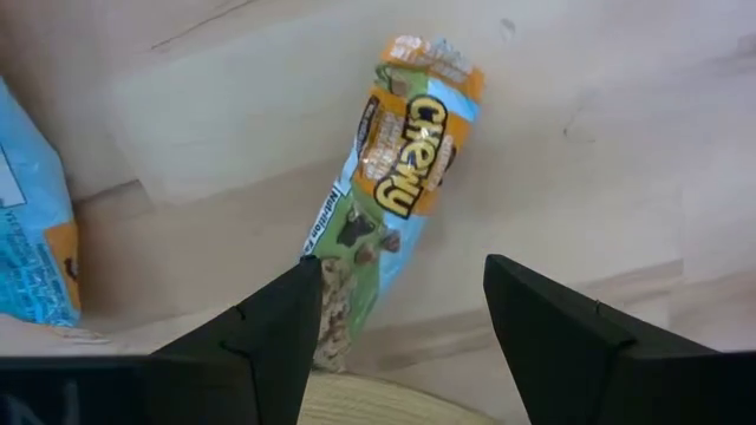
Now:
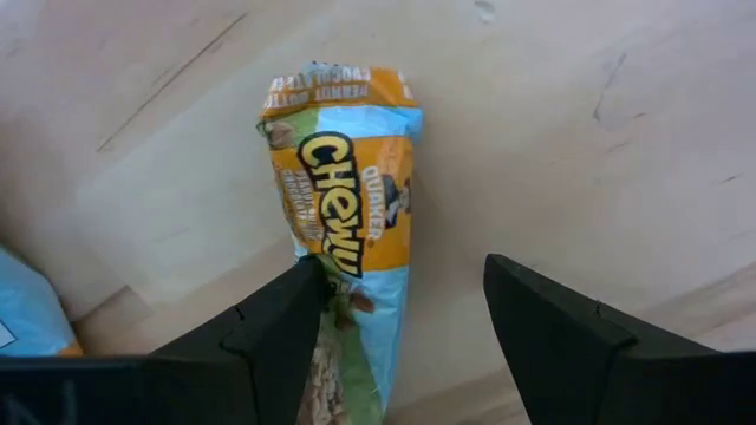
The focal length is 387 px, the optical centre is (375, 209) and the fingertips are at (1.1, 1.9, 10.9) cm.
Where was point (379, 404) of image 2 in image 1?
[365, 321]
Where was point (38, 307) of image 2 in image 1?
[49, 180]
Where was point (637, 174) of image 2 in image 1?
[581, 183]
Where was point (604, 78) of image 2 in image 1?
[575, 106]
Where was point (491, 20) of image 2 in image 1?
[509, 38]
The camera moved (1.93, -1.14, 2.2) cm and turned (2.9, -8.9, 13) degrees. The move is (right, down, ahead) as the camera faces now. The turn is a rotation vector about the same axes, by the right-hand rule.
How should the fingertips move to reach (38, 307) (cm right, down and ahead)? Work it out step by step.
Same point in image 1: (49, 180)
Lens distortion: small
With the camera's turn undone = (49, 180) rotated by (-2.9, 8.9, -13) degrees = (143, 262)
Shift in x = 143 − 38 = 105 px
Pixels from centre = 143 − 375 = -232 px
Depth = (focal length × move right − pixels from centre × move ahead) / shift = (387 × 1.93 − (-232) × 2.2) / 105 = (746.91 − (-510.4)) / 105 = 1257.31 / 105 = 12.0 cm
Right of the camera ≈ -10.6 cm
Down from the camera ≈ 3.1 cm
From the fingertips = (right, down, depth) − fingertips = (-10.6, 3.1, 12.0) − (1.1, 1.9, 10.9) = (-11.7, 1.2, 1.1) cm
Is that point where the fingertips would close? no
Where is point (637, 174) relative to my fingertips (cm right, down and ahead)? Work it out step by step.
Same point in image 1: (581, 183)
Lens distortion: small
With the camera's turn undone = (581, 183) rotated by (-2.9, 8.9, -13) degrees = (653, 144)
Shift in y = 144 − 174 = -30 px
Pixels from centre = 144 − 209 = -65 px
Depth = (focal length × move down − pixels from centre × move ahead) / shift = (387 × (-1.14) − (-65) × 2.2) / (-30) = (-441.18 − (-143)) / (-30) = -298.18 / (-30) = 9.9 cm
Right of the camera = (x − centre x) × depth / focal length = (637 − 375) × 9.9 / 387 = 6.7 cm
Down from the camera = (y − centre y) × depth / focal length = (174 − 209) × 9.9 / 387 = -0.9 cm
From the fingertips = (right, down, depth) − fingertips = (6.7, -0.9, 9.9) − (1.1, 1.9, 10.9) = (5.6, -2.8, -1.0) cm
Is that point where the fingertips would close? no
